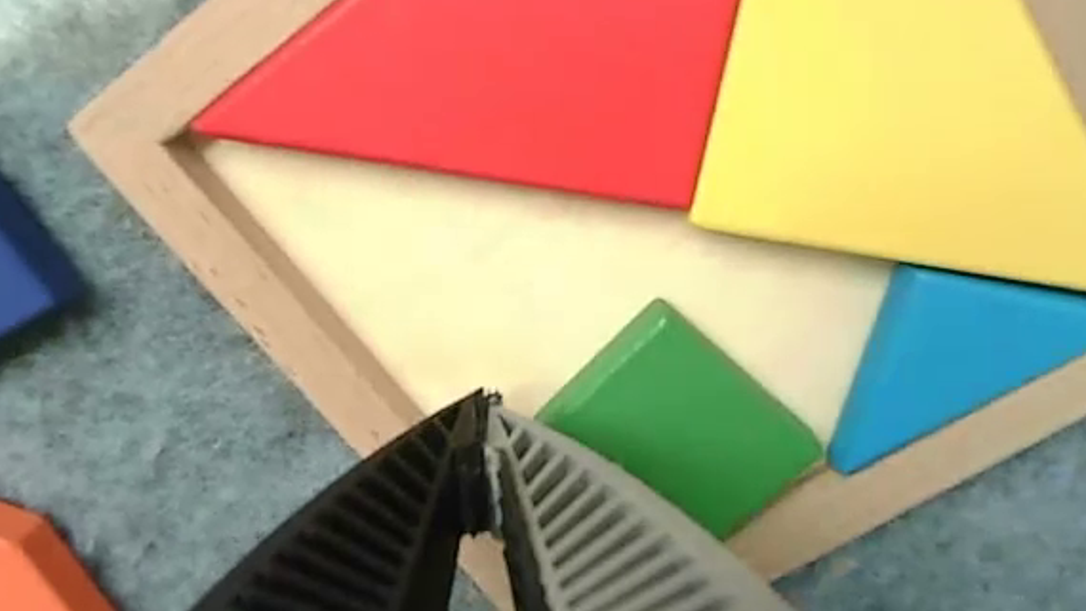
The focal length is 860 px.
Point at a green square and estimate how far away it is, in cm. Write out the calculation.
Pixel: (662, 404)
Edges: (597, 355), (767, 504)
Size in pixels = √((767 − 597)² + (504 − 355)²) = 226 px
Real size ≈ 3.5 cm
Distance = focal length × real size / size in pixels = 860 × 3.5 / 226 = 13.3 cm
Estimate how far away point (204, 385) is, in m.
0.141
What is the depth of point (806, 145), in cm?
11.4
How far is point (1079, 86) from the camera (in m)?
0.112
